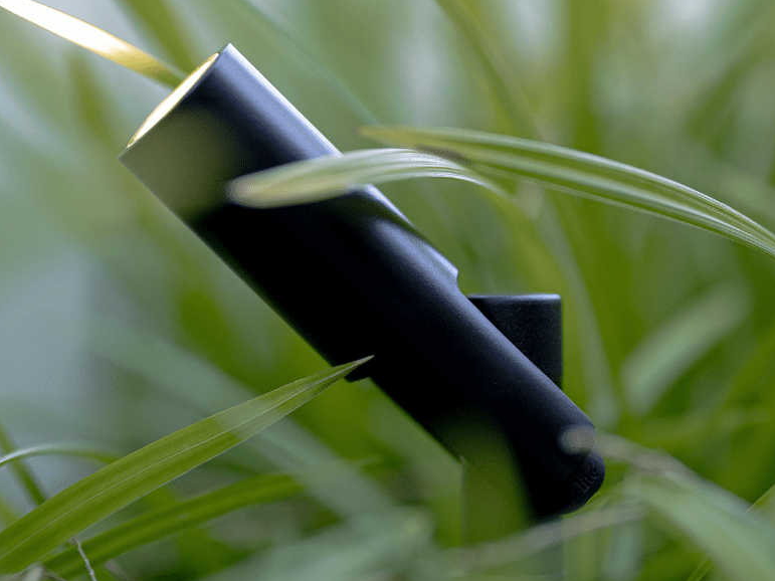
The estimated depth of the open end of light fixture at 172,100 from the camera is 28 cm.
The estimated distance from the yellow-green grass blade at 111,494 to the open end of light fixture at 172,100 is 10 cm.
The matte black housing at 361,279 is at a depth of 28 cm.
